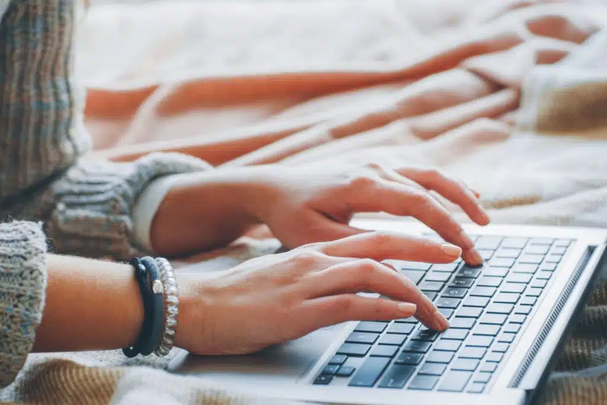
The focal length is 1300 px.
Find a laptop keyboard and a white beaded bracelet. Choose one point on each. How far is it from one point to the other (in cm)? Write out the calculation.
Laptop keyboard: at (468, 313), depth ≈ 85.4 cm
White beaded bracelet: at (169, 306), depth ≈ 84.9 cm
Gap across the image ≈ 19.5 cm
Depth gap = 85.4 − 84.9 = 0.5 cm
Distance = √(gap across the image² + depth gap²) = √(19.5² + 0.5²) = 19.5 cm
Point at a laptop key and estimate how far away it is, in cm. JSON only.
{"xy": [370, 372], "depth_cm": 78.7}
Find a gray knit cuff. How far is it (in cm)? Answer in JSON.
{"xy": [106, 204], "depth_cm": 107.7}
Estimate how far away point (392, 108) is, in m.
1.312
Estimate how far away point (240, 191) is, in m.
1.039
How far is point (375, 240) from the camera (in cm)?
87.9
